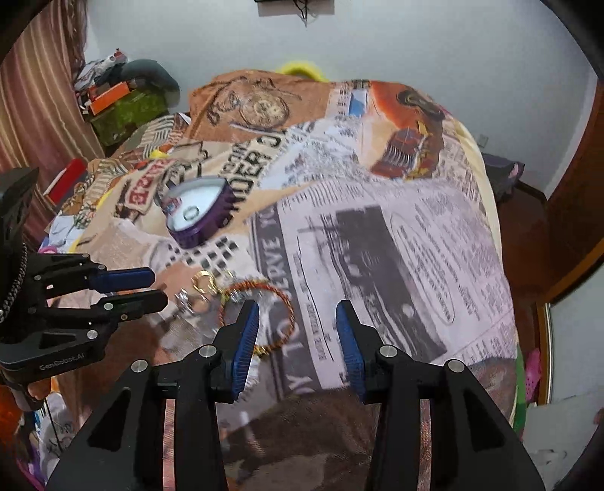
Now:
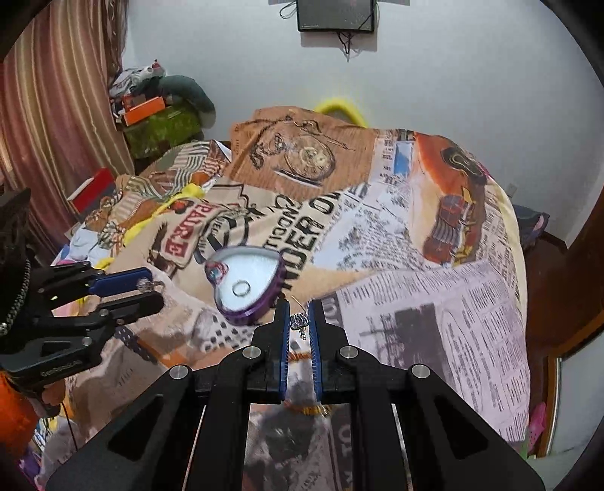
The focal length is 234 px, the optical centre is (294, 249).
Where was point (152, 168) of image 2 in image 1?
[121, 149]
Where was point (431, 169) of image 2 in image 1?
[386, 110]
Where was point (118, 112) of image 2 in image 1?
[84, 104]
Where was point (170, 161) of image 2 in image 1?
[138, 139]
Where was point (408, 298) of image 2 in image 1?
[350, 201]
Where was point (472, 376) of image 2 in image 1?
[436, 277]
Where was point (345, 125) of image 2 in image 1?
[301, 80]
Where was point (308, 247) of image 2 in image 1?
[255, 175]
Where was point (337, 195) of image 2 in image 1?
[284, 131]
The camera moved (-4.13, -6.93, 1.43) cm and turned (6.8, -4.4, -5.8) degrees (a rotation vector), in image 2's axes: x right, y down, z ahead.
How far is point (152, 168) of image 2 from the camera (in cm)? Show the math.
In image 1: (121, 149)
Lens distortion: too large to triangulate
Depth ≈ 95.4 cm
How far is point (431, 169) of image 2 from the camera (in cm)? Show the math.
In image 1: (386, 110)
Lens distortion: too large to triangulate
Depth ≈ 49.9 cm
